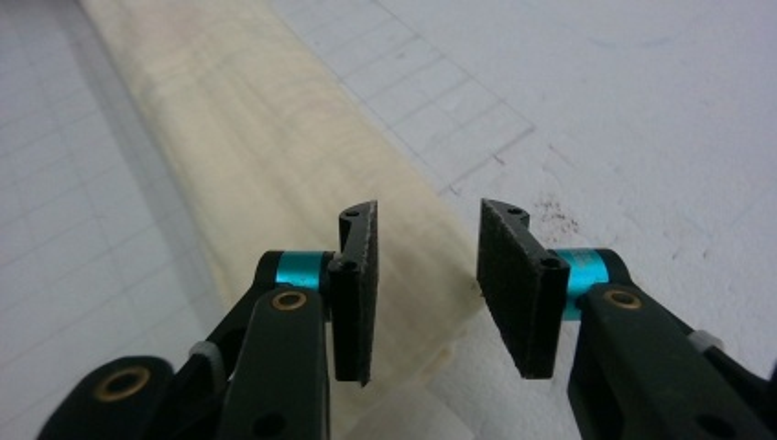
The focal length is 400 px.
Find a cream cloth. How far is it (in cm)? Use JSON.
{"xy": [279, 156], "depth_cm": 16.2}
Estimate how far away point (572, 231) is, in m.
0.143
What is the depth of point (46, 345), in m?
0.135
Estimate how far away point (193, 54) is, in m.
0.193
